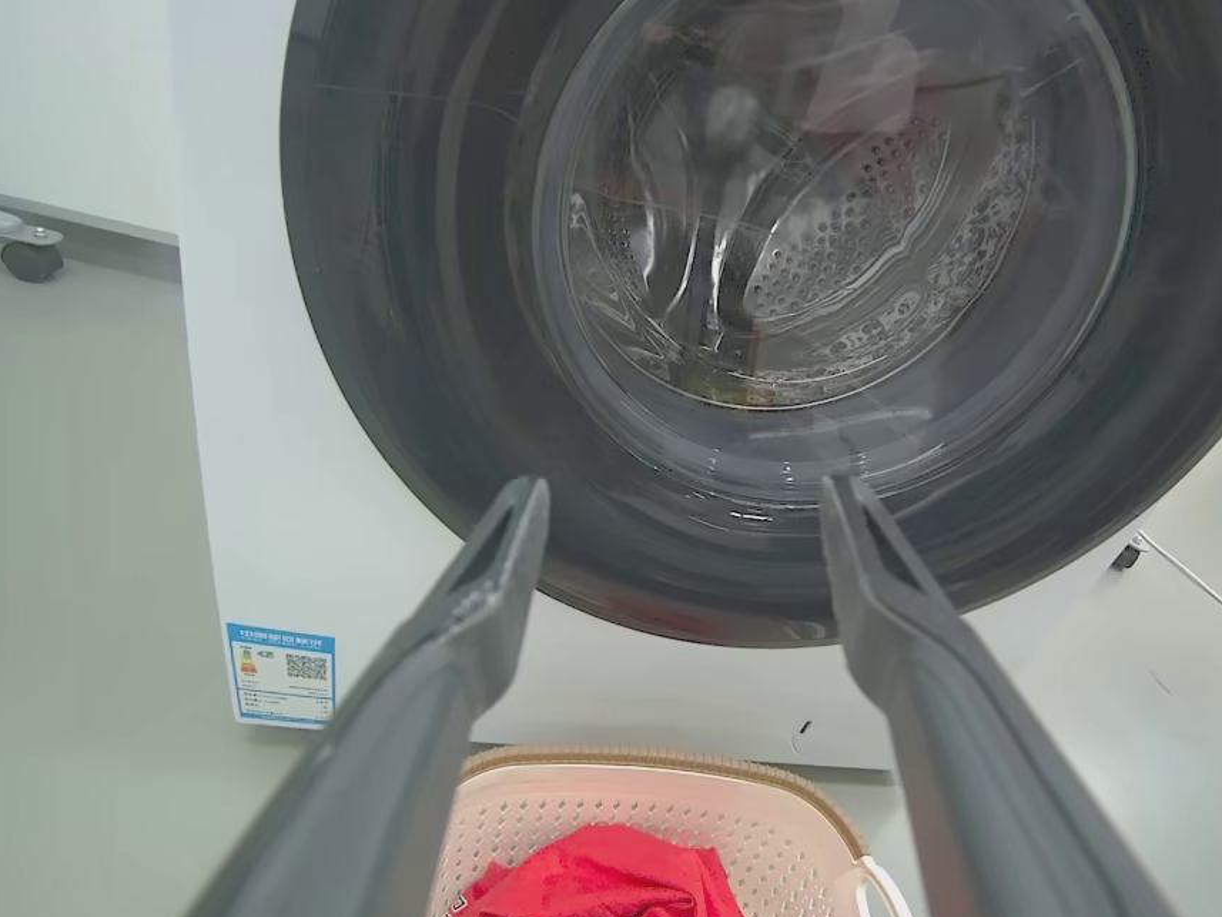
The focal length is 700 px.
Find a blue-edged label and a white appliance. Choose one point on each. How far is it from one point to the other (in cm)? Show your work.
Blue-edged label: at (281, 661), depth ≈ 49.2 cm
White appliance: at (1111, 119), depth ≈ 31.5 cm
Gap in the image plane ≈ 56.6 cm
Depth gap = 49.2 - 31.5 = 17.7 cm
Straight-line distance = √(gap in the image plane² + depth gap²) = √(56.6² + 17.7²) = 59.3 cm
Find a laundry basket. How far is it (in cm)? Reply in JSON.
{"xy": [730, 806], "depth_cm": 49.8}
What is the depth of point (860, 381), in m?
0.429
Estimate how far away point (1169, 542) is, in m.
1.330
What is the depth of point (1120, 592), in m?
1.140
